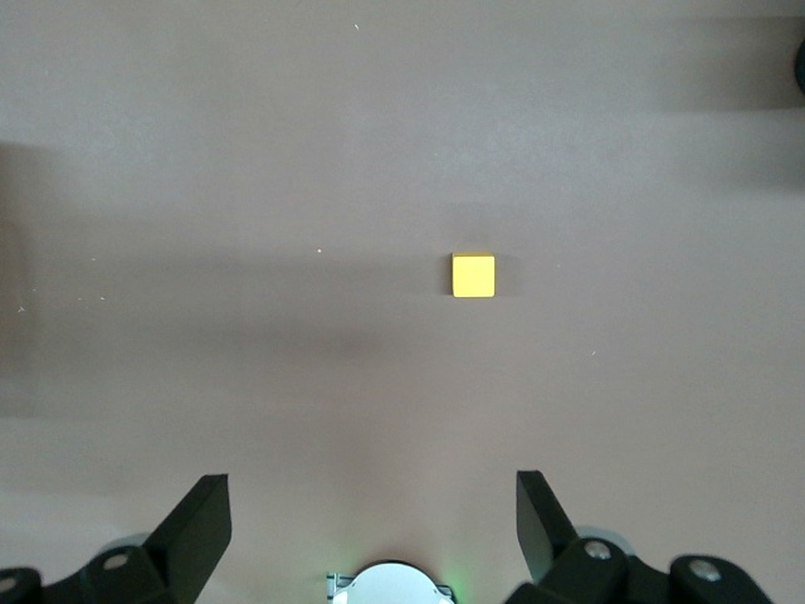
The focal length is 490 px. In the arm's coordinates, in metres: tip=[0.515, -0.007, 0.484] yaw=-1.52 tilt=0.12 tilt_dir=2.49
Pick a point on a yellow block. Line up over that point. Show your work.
Yellow block: at (473, 267)
Where the gripper would land: (422, 273)
Error right in the picture ≈ 0.063 m
Error up in the picture ≈ 0.013 m
Picture right, in the arm's axes = (cos(yaw), sin(yaw)) = (cos(-1.52), sin(-1.52)) = (0.051, -0.999)
Picture up, in the arm's axes = (-sin(yaw), cos(yaw)) = (0.999, 0.051)
Move = error right × picture right + error up × picture up = 0.063 × (0.051, -0.999) + 0.013 × (0.999, 0.051) = (0.016, -0.062) m
Target = tip + move = (0.515, -0.007) + (0.016, -0.062) = (0.531, -0.069) m
Length of the move = √(0.016² + (-0.062)²) = 0.064 m
Lined up before moving (within 0.02 m)? 0.064 ≥ 0.02, so no
